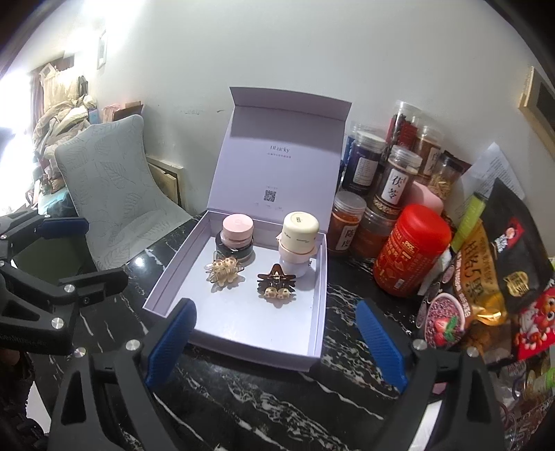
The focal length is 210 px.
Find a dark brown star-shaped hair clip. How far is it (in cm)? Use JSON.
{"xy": [278, 285], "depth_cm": 31.1}
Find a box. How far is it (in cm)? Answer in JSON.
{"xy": [280, 155], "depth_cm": 36.2}
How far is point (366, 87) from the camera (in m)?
0.34
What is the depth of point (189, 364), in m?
0.23
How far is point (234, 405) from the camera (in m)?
0.20
